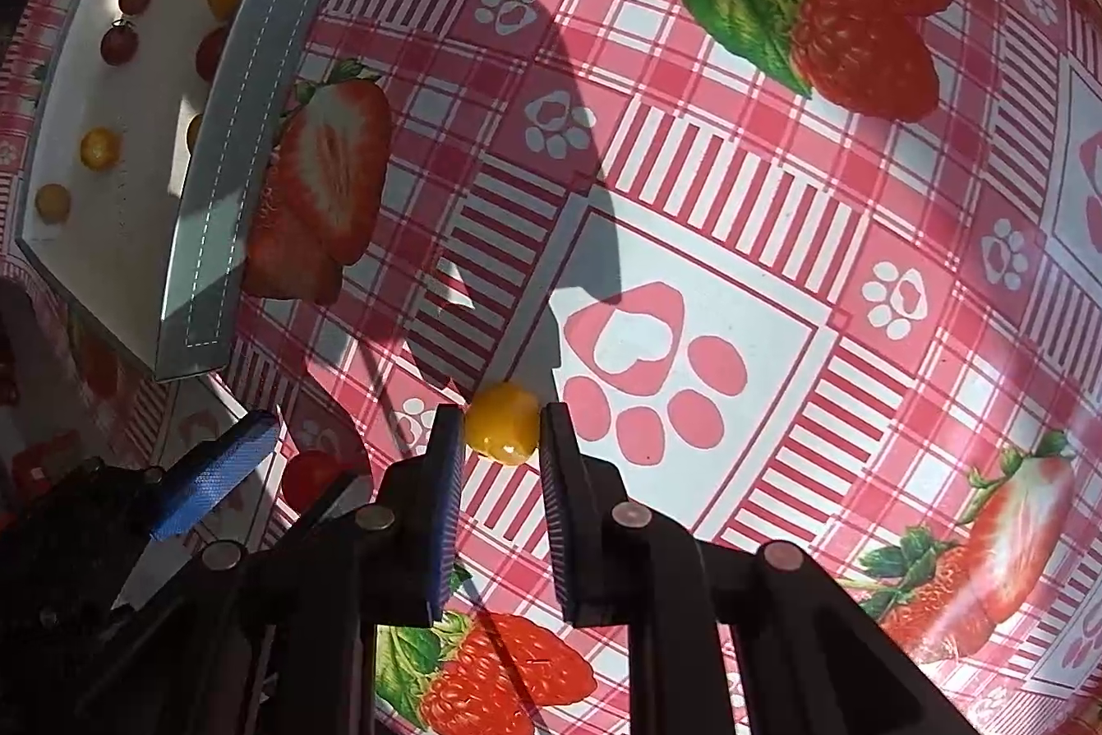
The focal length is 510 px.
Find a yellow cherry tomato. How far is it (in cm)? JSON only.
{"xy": [501, 421], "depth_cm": 12.1}
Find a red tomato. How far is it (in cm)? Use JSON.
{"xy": [315, 477], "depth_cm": 13.5}
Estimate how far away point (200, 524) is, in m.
0.184
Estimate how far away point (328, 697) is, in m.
0.043
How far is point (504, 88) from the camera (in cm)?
13.4
